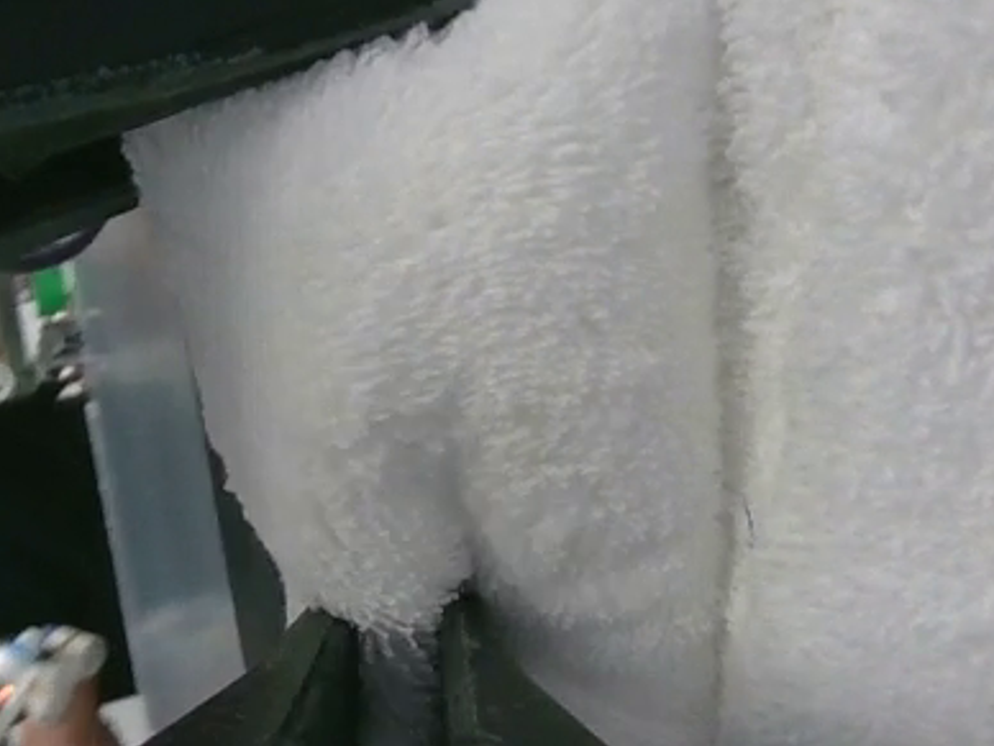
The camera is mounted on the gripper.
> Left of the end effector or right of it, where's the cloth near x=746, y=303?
Right.
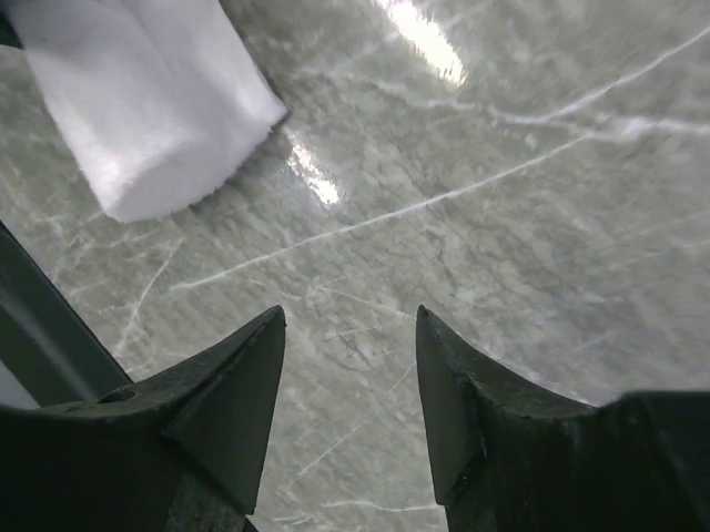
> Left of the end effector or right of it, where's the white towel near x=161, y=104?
Left.
